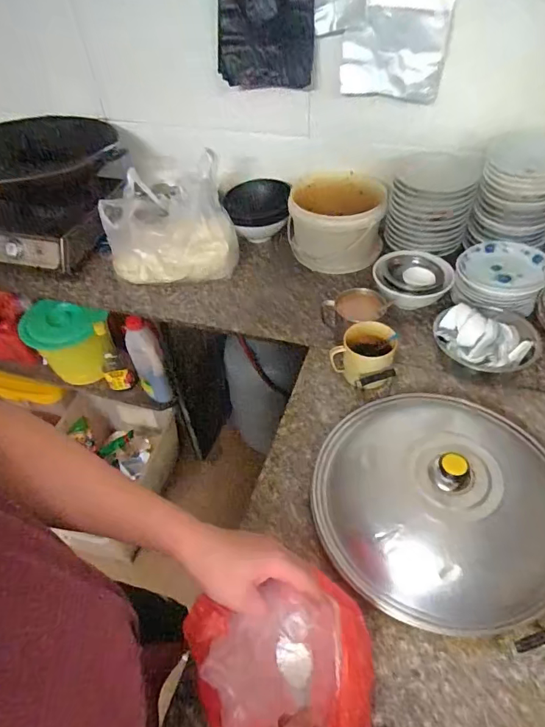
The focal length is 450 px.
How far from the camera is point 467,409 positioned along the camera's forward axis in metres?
0.76

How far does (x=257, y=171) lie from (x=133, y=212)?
42.8 centimetres

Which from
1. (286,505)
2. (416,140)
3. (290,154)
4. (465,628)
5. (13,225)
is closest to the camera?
(465,628)

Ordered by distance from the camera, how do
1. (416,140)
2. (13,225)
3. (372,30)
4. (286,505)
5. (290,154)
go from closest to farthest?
(286,505) < (372,30) < (416,140) < (290,154) < (13,225)

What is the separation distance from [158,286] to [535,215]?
86.6cm

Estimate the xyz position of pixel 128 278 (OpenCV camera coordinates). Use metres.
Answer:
(-0.371, -0.216, 1.178)

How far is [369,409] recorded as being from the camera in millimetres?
814

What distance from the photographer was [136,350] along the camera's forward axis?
4.422ft

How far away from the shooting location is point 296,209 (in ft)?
3.70

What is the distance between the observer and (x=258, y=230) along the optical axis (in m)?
1.20

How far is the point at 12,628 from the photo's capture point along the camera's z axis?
408mm

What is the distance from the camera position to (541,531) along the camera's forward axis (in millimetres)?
608

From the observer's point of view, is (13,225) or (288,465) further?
(13,225)

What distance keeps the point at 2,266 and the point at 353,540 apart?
44.06 inches

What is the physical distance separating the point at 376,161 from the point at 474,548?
975mm

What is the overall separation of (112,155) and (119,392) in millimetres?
691

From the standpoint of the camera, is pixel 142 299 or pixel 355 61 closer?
pixel 355 61

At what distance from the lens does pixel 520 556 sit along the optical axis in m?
0.59

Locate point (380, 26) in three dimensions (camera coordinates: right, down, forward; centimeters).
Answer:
(21.0, -65.4, 92.1)

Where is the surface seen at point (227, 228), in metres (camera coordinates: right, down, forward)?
(-0.112, -0.336, 1.156)

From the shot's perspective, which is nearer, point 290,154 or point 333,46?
point 333,46

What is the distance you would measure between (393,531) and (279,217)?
0.82 metres

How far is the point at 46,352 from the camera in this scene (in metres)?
1.45
